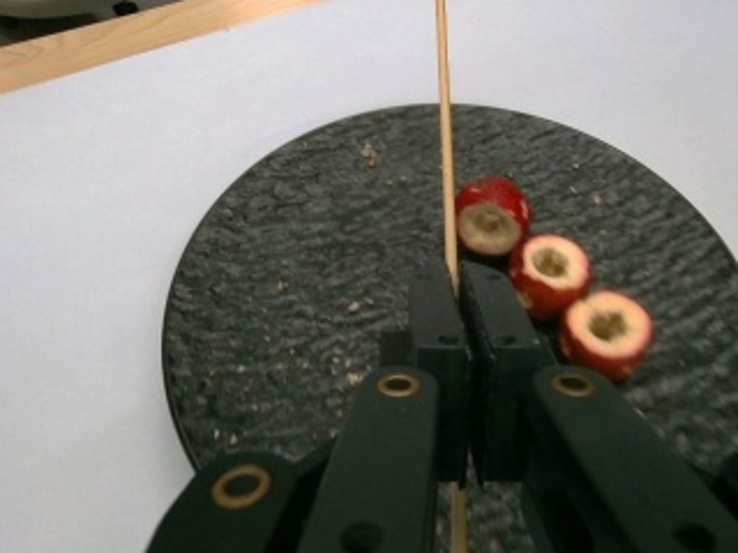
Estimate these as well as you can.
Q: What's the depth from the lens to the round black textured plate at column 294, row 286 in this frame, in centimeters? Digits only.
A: 19.1
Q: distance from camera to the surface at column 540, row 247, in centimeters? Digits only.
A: 18.1
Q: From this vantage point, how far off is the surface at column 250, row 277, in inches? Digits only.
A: 7.5
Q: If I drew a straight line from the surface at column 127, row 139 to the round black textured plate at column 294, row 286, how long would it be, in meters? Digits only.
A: 0.141
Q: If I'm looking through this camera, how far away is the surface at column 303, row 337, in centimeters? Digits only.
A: 18.0
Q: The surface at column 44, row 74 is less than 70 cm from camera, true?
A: yes
